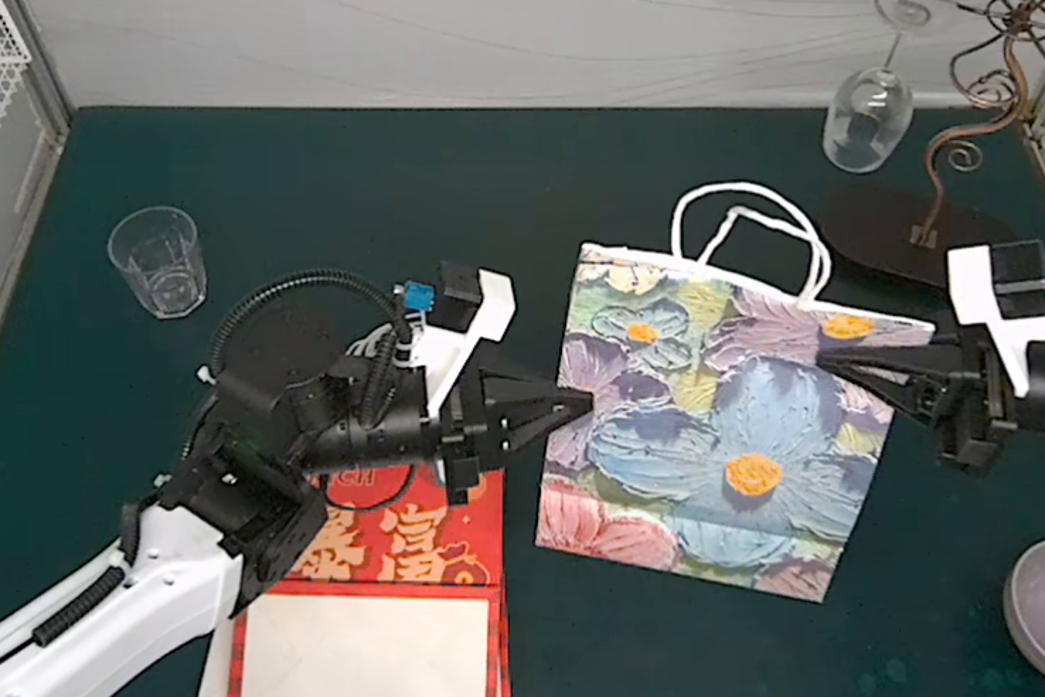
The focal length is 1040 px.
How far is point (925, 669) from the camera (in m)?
0.834
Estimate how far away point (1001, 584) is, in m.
0.850
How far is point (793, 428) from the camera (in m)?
0.661
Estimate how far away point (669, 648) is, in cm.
85.1
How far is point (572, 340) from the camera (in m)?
0.646
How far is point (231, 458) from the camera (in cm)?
63.8
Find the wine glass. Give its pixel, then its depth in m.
(867, 115), 0.948 m
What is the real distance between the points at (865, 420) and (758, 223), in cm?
19.8
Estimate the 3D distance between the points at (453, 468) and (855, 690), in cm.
43.1
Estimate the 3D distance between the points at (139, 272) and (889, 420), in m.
0.744
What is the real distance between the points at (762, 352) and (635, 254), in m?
0.104
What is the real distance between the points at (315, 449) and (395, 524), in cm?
27.3
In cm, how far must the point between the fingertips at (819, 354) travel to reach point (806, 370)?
2.1
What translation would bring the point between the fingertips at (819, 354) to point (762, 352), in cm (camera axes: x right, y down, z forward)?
-3.2, 0.0, 1.1
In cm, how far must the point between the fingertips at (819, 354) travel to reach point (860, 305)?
4.9
